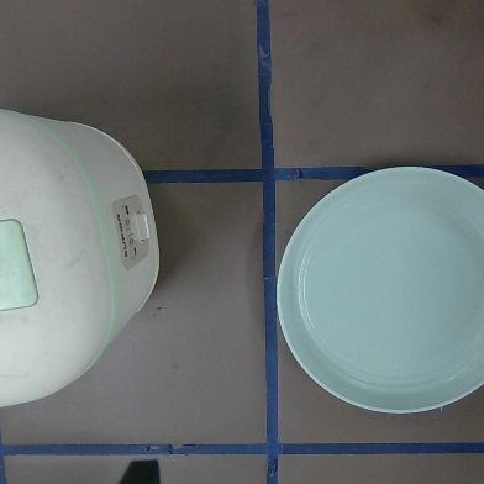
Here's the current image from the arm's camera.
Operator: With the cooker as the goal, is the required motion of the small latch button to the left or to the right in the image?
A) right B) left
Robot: B) left
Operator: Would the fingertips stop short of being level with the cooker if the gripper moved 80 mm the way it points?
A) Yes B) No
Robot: A) Yes
